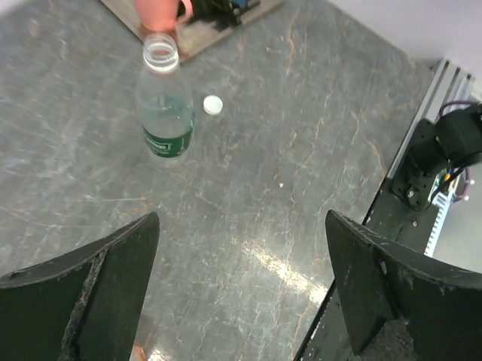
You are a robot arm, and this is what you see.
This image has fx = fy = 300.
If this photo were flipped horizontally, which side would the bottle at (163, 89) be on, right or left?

right

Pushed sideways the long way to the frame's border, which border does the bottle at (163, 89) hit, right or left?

right

